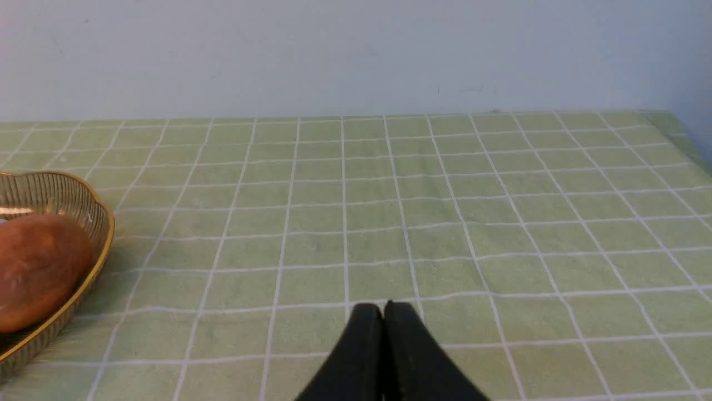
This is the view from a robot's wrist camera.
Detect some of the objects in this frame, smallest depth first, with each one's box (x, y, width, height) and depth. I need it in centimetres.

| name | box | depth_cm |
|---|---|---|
| reddish-brown potato | [0, 214, 93, 120] | 29.0 |
| wicker basket | [0, 172, 115, 207] | 36.8 |

